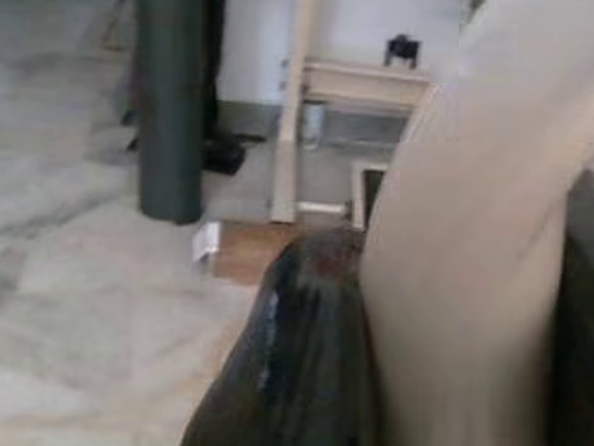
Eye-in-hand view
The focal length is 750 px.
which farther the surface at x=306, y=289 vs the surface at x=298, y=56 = the surface at x=298, y=56
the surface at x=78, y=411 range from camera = 1049 mm
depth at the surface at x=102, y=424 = 1036 mm
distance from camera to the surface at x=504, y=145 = 61 mm
